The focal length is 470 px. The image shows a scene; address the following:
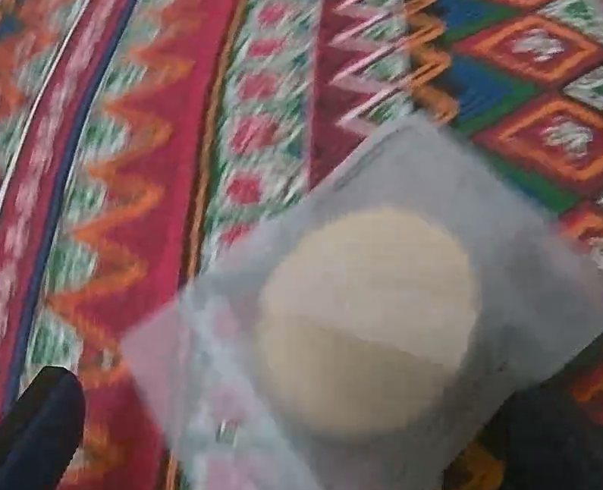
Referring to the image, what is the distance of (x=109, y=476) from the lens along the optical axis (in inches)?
4.10

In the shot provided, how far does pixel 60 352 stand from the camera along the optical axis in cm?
12.4

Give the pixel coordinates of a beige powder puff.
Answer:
(366,340)

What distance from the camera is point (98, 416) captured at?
0.370 ft

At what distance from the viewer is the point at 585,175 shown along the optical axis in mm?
116
